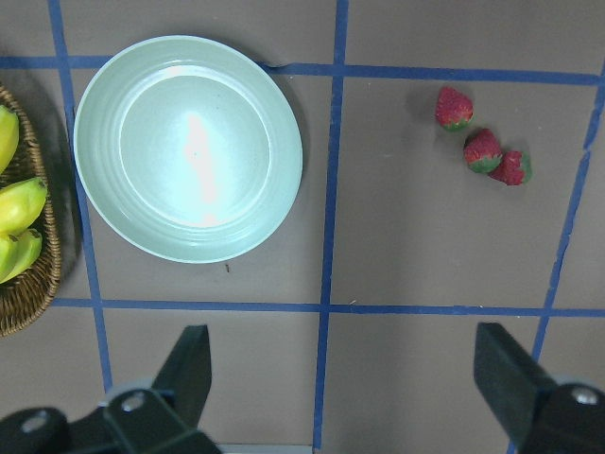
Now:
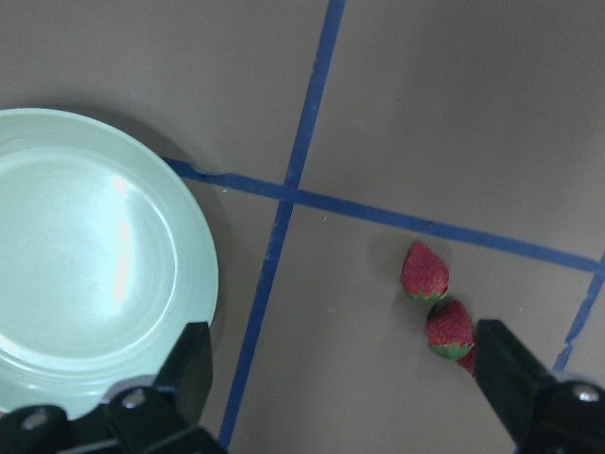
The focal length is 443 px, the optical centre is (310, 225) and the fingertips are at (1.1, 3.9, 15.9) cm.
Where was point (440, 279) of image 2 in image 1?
[465, 107]
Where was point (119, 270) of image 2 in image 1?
[230, 152]
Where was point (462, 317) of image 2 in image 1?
[490, 137]
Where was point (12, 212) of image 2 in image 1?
[151, 123]
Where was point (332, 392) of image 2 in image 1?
[400, 220]
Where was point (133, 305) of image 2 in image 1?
[244, 176]
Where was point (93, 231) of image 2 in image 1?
[207, 125]
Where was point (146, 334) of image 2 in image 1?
[257, 197]
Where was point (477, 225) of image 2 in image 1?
[490, 64]
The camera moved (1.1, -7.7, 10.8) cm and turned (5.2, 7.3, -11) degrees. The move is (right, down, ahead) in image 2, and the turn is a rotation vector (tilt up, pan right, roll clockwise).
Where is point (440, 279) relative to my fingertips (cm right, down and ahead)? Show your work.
In image 1: (465, 107)
Lens distortion: small
With the camera's turn undone = (465, 107) rotated by (-5.2, -7.3, 11) degrees = (417, 177)
Disparity in y = 177 - 279 = -102 px
Pixels from centre = 177 - 225 = -48 px
Depth = (focal length · move down - pixels from centre · move ahead) / disparity = (443 · (-7.7) - (-48) · 10.8) / (-102) = (-3411.1 - (-518.4)) / (-102) = -2892.7 / (-102) = 28.4 cm
Right of the camera = (x - centre x) · depth / focal length = (440 - 310) · 28.4 / 443 = 8.3 cm
Down from the camera = (y - centre y) · depth / focal length = (279 - 225) · 28.4 / 443 = 3.5 cm
Offset = (right, down, depth) - fingertips = (8.3, 3.5, 28.4) - (1.1, 3.9, 15.9) = (7.2, -0.4, 12.5) cm
Is that point where the fingertips would close? no
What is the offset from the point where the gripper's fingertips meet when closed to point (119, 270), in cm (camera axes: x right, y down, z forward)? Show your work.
In image 1: (230, 152)
Lens distortion: small
With the camera's turn undone = (230, 152) rotated by (-5.2, -7.3, 11) degrees = (184, 171)
Disparity in y = 171 - 270 = -99 px
Pixels from centre = 171 - 225 = -54 px
Depth = (focal length · move down - pixels from centre · move ahead) / disparity = (443 · (-7.7) - (-54) · 10.8) / (-99) = (-3411.1 - (-583.2)) / (-99) = -2827.9 / (-99) = 28.6 cm
Right of the camera = (x - centre x) · depth / focal length = (119 - 310) · 28.6 / 443 = -12.3 cm
Down from the camera = (y - centre y) · depth / focal length = (270 - 225) · 28.6 / 443 = 2.9 cm
Offset = (right, down, depth) - fingertips = (-12.3, 2.9, 28.6) - (1.1, 3.9, 15.9) = (-13.4, -1.0, 12.7) cm
Is that point where the fingertips would close? no
